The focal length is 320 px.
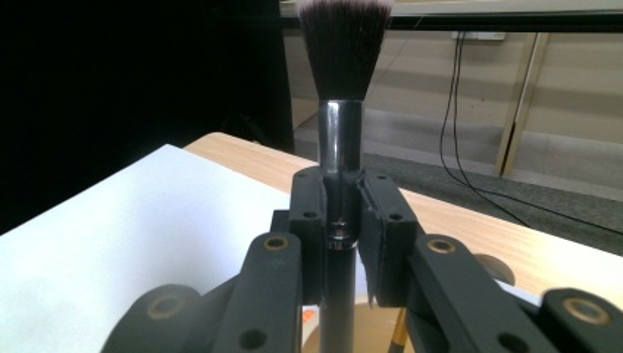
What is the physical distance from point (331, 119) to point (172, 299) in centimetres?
5.2

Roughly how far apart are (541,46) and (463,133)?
1.445 ft

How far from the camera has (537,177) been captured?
1396 millimetres

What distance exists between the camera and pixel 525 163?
1397 millimetres

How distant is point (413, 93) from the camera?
1394mm

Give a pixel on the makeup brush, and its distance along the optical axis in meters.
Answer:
(341,111), 0.079 meters

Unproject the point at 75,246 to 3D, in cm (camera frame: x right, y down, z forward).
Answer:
(-29.4, 8.8, 39.5)

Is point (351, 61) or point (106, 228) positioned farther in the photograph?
point (106, 228)

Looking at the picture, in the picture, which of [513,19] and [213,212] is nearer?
[213,212]

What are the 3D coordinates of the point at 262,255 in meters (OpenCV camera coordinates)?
(-0.010, 0.016, 0.065)

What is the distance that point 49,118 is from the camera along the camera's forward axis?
2.618ft

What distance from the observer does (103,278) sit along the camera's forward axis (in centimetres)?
34.6

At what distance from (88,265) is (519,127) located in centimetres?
142.9

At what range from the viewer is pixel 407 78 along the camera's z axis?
4.511ft

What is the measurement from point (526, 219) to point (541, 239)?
112.4 cm

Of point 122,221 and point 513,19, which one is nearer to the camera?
point 122,221

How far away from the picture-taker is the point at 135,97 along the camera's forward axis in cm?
92.8

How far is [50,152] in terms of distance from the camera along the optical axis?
813 millimetres
